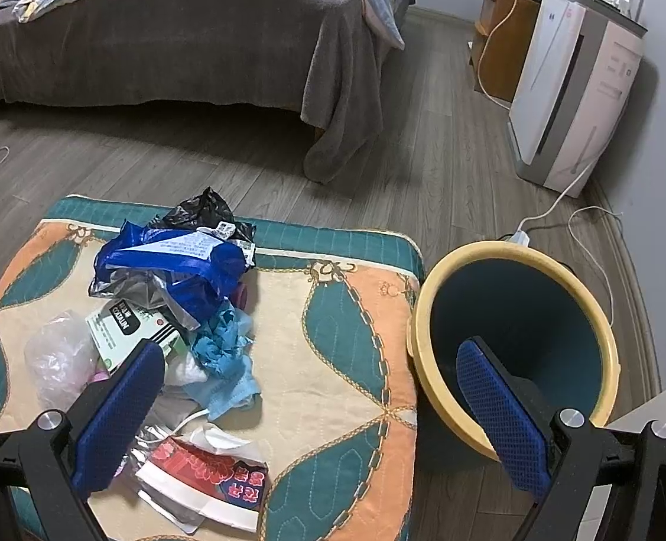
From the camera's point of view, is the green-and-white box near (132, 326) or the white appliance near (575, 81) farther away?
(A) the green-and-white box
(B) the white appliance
B
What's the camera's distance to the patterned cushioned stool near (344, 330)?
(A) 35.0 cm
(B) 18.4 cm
A
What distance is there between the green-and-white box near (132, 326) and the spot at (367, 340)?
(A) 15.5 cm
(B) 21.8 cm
B
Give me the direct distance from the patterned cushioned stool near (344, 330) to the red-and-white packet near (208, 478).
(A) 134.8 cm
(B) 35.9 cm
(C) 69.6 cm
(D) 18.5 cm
D
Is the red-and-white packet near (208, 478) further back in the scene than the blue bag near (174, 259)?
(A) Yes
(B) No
B
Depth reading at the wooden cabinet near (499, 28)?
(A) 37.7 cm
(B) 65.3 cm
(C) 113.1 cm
C
